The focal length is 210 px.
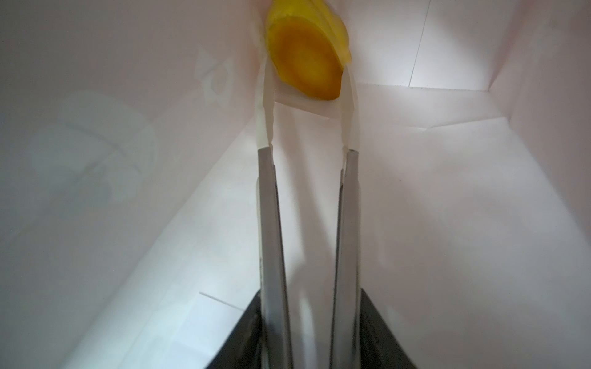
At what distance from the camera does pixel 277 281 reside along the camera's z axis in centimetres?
7.7

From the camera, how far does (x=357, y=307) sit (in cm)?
7.3

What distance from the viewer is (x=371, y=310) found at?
0.07m

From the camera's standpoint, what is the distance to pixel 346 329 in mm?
71

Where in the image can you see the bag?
[128, 160]

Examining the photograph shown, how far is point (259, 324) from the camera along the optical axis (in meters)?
0.07

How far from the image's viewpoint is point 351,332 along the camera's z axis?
6.9 centimetres

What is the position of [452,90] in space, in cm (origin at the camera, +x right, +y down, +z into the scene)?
(14.5, -8.3, 21.0)

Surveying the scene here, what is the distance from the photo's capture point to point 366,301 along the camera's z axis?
0.07 meters

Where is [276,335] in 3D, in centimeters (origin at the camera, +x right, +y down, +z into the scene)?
(-1.1, 5.0, 7.0)

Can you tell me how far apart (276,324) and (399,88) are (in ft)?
0.70

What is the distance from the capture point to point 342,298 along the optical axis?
0.248 feet

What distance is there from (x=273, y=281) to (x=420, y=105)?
0.20 meters
